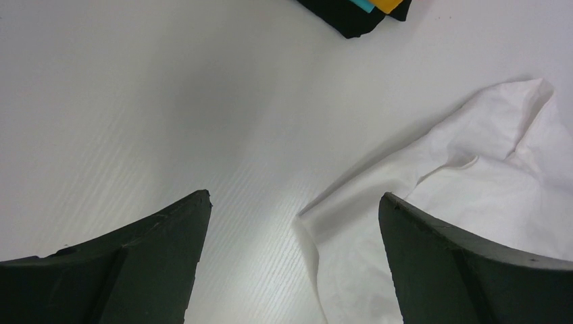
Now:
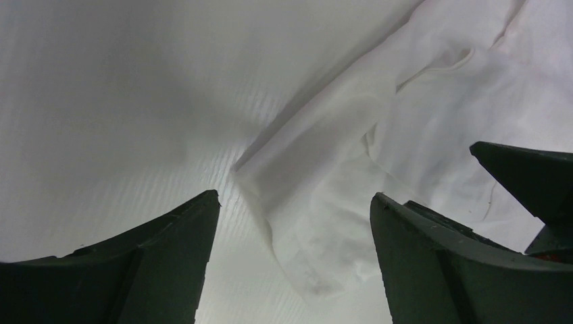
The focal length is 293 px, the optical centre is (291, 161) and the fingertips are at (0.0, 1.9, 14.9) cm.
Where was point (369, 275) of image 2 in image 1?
out of view
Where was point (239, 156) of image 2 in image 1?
[303, 207]
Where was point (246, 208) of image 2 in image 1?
[302, 246]
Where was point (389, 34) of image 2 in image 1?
[414, 140]
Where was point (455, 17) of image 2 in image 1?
[467, 134]
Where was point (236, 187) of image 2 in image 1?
[298, 228]
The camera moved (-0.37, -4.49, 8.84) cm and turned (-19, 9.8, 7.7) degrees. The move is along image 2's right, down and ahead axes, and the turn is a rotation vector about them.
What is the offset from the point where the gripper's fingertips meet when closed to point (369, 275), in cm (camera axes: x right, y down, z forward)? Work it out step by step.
Match in image 1: out of view, so can't triangulate
Estimated depth: about 28.9 cm
Right of the camera = (x - centre x) * depth / focal length = (369 - 291) * 28.9 / 293 = 7.7 cm
Down from the camera = (y - centre y) * depth / focal length = (275 - 161) * 28.9 / 293 = 11.2 cm
Offset = (right, down, depth) - fingertips = (7.7, 11.2, 28.9) - (0.0, 1.9, 14.9) = (7.7, 9.3, 14.0) cm
Is that point where the fingertips would close? no
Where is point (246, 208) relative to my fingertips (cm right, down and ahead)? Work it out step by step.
Match in image 1: (302, 246)
Lens distortion: small
Without the rotation = (302, 246) rotated by (19, -9.8, -7.7) degrees = (256, 148)
Disparity in y = 148 - 208 = -60 px
Pixels from centre = 148 - 161 = -13 px
Depth = (focal length * move down - pixels from centre * move ahead) / disparity = (293 * (-4.49) - (-13) * 8.84) / (-60) = (-1315.57 - (-114.92)) / (-60) = -1200.65 / (-60) = 20.0 cm
Right of the camera = (x - centre x) * depth / focal length = (246 - 291) * 20.0 / 293 = -3.1 cm
Down from the camera = (y - centre y) * depth / focal length = (208 - 161) * 20.0 / 293 = 3.2 cm
Offset = (right, down, depth) - fingertips = (-3.1, 3.2, 20.0) - (0.0, 1.9, 14.9) = (-3.1, 1.3, 5.1) cm
Is that point where the fingertips would close? no
